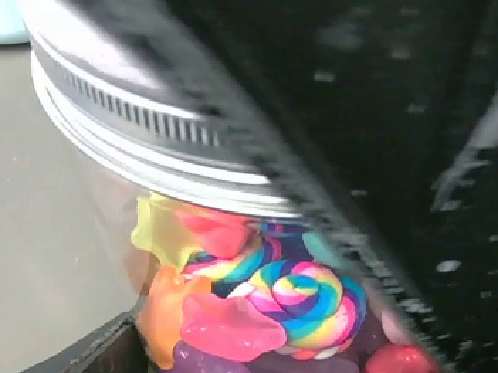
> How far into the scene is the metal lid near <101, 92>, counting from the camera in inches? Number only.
2.5
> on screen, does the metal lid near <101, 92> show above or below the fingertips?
above
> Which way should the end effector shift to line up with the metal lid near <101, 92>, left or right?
left
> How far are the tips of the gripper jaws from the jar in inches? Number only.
1.7
